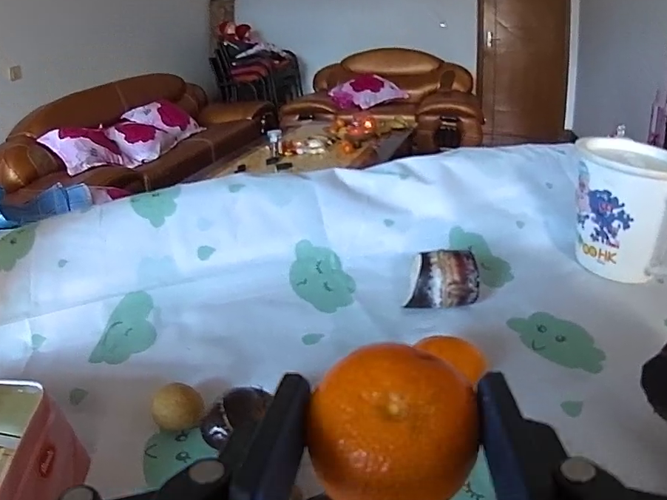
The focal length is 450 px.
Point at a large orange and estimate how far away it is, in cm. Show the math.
Position in the image: (391, 413)
Opposite edges: (307, 430), (478, 430)
Apparent span = 478 − 307 = 171 px
Real span ≈ 4.1 cm
Depth = focal length × real span / apparent span = 450 × 4.1 / 171 = 10.8 cm
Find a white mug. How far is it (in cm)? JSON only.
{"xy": [629, 197], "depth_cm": 28.3}
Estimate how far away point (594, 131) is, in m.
3.407
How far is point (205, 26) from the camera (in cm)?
361.0
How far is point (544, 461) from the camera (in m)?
0.079
